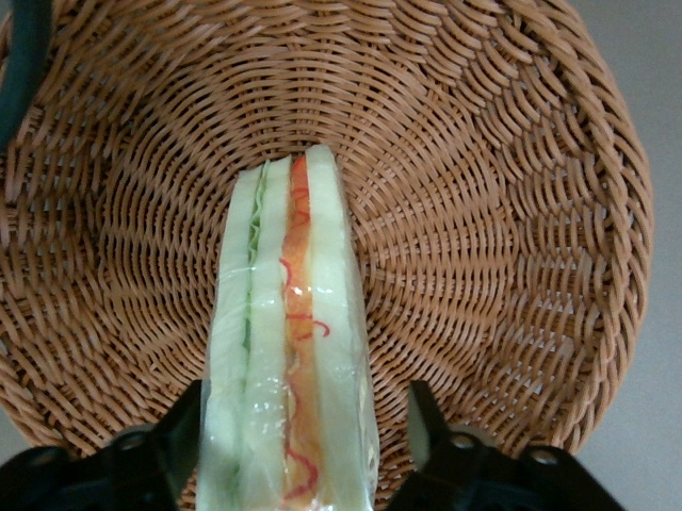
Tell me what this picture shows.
It shows a wrapped sandwich between two black gripper fingers, over a round woven wicker basket.
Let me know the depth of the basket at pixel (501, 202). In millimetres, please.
203 millimeters
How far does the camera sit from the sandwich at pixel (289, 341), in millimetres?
133 millimeters
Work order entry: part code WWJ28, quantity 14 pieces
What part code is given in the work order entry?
The part code is WWJ28.
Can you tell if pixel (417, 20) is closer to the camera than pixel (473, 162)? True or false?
True
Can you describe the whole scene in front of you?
A round brown wicker basket fills most of the view, resting on a plain grey surface. A plastic-wrapped sandwich with pale layers, a strip of green and an orange filling with red squiggles is in front of it, between two black gripper fingers. Part of a dark green curved object shows at the upper left.
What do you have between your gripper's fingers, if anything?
A sandwich in clear plastic wrapping is between my gripper's fingers.
